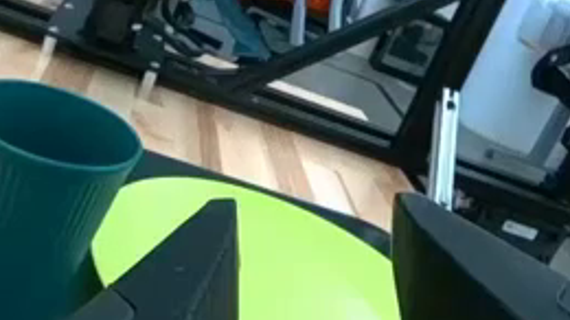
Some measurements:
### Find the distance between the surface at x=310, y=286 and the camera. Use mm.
It's 490 mm away.

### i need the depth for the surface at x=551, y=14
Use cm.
It's 459.9 cm away.

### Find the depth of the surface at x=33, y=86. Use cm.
Around 33.1 cm.

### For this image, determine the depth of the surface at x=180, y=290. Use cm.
Roughly 7.3 cm from the viewpoint.

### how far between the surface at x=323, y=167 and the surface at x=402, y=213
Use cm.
Somewhere around 64.2 cm.

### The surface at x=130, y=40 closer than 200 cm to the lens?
Yes.

